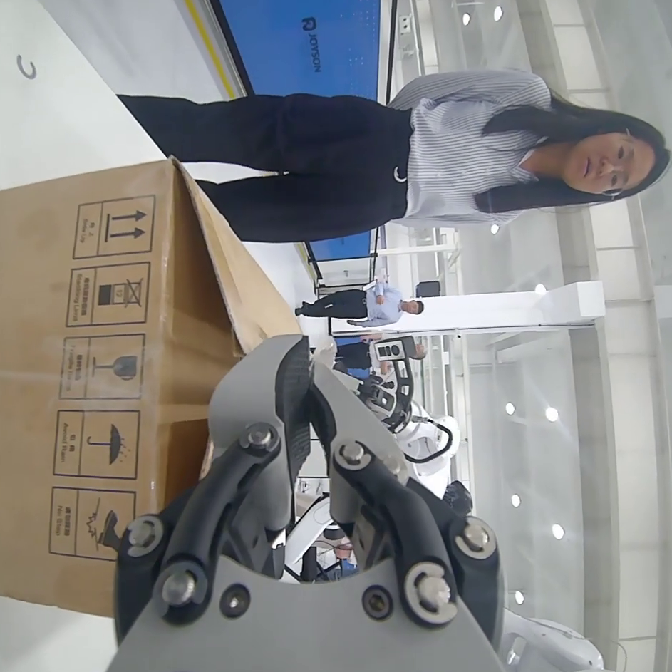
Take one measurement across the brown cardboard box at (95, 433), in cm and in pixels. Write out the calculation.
Actual size ≈ 22.9 cm
Endpoints: (63, 609), (147, 163)
Size in pixels = √((147 - 63)² + (609 - 163)²) = 454 px
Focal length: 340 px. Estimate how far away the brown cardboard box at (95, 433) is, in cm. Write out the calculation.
Depth = focal length · actual size / size in pixels = 340 · 22.9 / 454 = 17.1 cm
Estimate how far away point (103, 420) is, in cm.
16.0
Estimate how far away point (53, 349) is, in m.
0.171
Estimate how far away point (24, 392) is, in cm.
17.0
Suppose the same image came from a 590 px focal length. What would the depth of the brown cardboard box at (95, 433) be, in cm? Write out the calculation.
Depth = focal length · actual size / size in pixels = 590 · 22.9 / 454 = 29.8 cm
